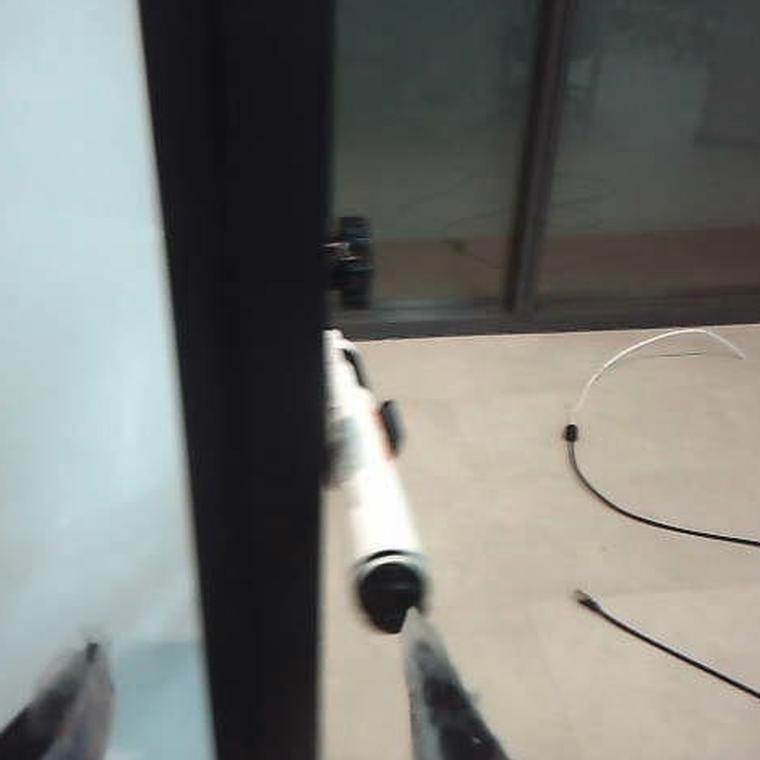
end effector lateral offset to the pen @ (370, 488) = 2 cm right
the pen @ (370, 488) z-depth = 17 cm
jaw tip to the black knob @ (350, 260) distance = 10 cm
